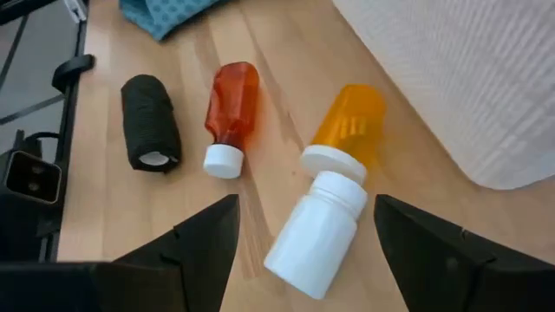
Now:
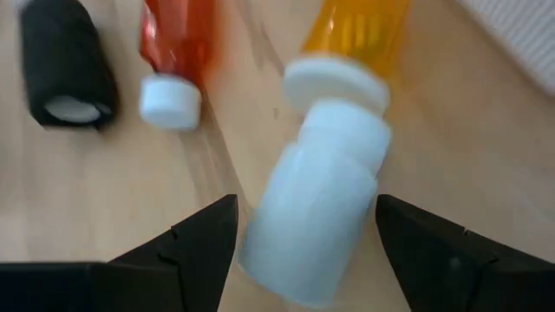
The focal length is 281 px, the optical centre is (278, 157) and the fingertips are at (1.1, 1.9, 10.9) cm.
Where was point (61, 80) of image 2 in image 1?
[153, 140]
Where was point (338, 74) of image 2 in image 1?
[336, 158]
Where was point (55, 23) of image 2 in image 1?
[151, 102]
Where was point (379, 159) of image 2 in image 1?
[359, 212]
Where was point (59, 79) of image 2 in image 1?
[152, 139]
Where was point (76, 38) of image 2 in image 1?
[162, 112]
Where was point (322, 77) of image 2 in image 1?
[326, 158]
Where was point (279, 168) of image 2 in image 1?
[297, 209]
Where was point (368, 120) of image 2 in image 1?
[352, 187]
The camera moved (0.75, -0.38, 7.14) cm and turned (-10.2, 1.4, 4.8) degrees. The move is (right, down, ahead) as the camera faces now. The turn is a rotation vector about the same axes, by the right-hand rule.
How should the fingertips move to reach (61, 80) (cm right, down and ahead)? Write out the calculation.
Same point in image 1: (153, 140)
Lens distortion: small
Without the rotation = (153, 140) rotated by (10.2, -1.4, -4.8) degrees = (138, 100)
Disparity in x = 138 - 61 = 77 px
Pixels from centre = 138 - 278 = -140 px
Depth = (focal length * move right - pixels from centre * move ahead) / disparity = (281 * 0.75 - (-140) * 7.14) / 77 = (210.75 - (-999.6)) / 77 = 1210.35 / 77 = 15.7 cm
Right of the camera: about -12.3 cm
Down from the camera: about -4.4 cm
From the fingertips = (right, down, depth) - fingertips = (-12.3, -4.4, 15.7) - (1.1, 1.9, 10.9) = (-13.4, -6.3, 4.8) cm
Would the fingertips close on that exact spot? no
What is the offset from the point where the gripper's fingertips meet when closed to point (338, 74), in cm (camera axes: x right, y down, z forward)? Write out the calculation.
Same point in image 1: (336, 158)
Lens distortion: small
Without the rotation = (336, 158) rotated by (10.2, -1.4, -4.8) degrees = (328, 103)
Disparity in y = 103 - 74 = 29 px
Pixels from centre = 103 - 157 = -54 px
Depth = (focal length * move down - pixels from centre * move ahead) / disparity = (281 * (-0.38) - (-54) * 7.14) / 29 = (-106.78 - (-385.56)) / 29 = 278.78 / 29 = 9.6 cm
Right of the camera = (x - centre x) * depth / focal length = (338 - 278) * 9.6 / 281 = 2.0 cm
Down from the camera = (y - centre y) * depth / focal length = (74 - 157) * 9.6 / 281 = -2.8 cm
From the fingertips = (right, down, depth) - fingertips = (2.0, -2.8, 9.6) - (1.1, 1.9, 10.9) = (0.9, -4.7, -1.3) cm
Would the fingertips close on that exact spot? no
